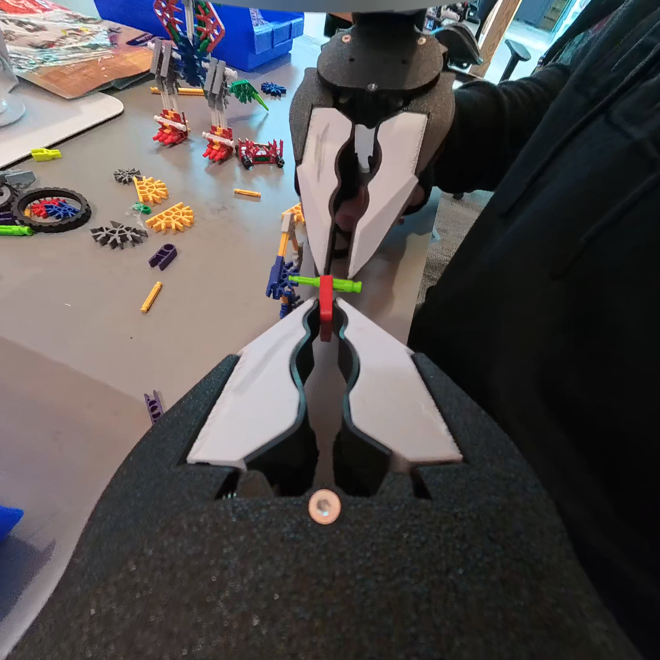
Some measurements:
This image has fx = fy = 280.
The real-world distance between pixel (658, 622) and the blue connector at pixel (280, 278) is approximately 22 cm.
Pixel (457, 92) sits 25 cm from the camera.
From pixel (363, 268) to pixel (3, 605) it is 27 cm.
